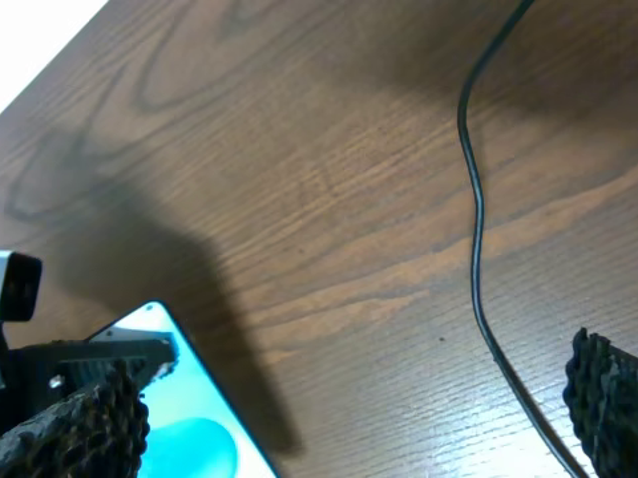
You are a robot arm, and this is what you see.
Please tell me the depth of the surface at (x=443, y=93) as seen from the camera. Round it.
About 26 centimeters.

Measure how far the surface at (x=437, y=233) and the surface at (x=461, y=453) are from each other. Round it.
About 14 centimeters, straight-line.

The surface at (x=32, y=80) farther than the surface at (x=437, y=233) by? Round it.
The surface at (x=32, y=80) is 18 centimeters farther back.

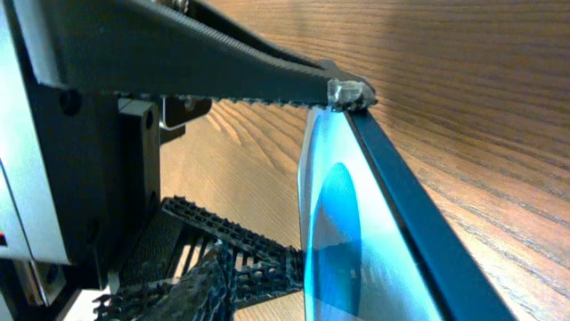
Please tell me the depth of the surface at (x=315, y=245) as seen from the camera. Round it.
About 11 centimeters.

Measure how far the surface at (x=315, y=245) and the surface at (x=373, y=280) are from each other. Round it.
About 5 centimeters, straight-line.

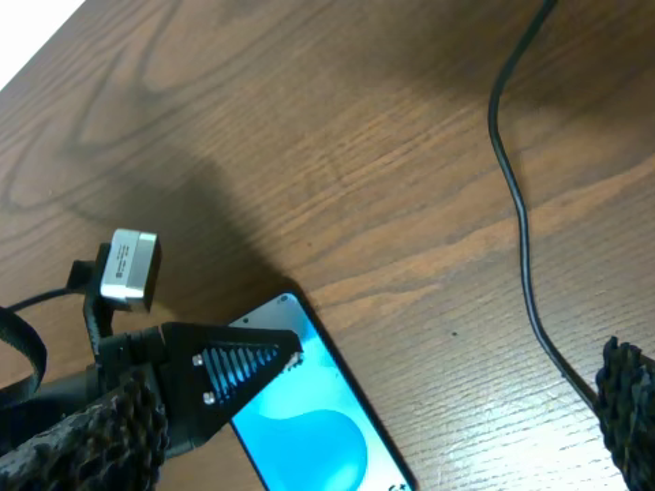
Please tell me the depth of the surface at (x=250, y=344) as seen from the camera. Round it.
About 26 centimeters.

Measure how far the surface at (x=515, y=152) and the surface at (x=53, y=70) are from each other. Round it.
About 41 centimeters, straight-line.

